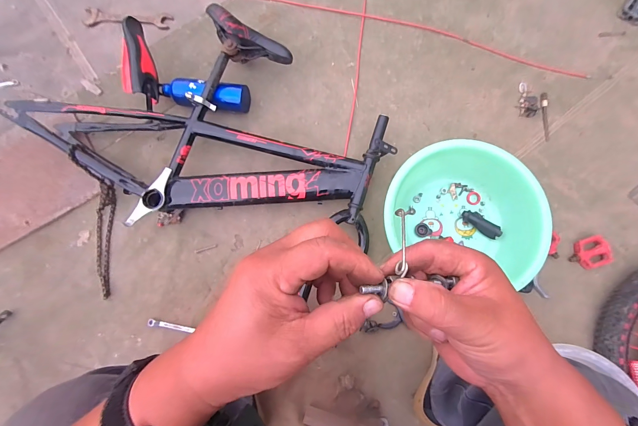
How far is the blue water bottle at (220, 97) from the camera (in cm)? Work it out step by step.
Opposite edges: (160, 88), (250, 100)
Physical size ≈ 24.2 cm
Size in pixels = √((250 - 160)² + (100 - 88)²) = 91 px
Focal length ≈ 300 px
Distance = focal length · physical size / size in pixels = 300 · 24.2 / 91 = 79.8 cm
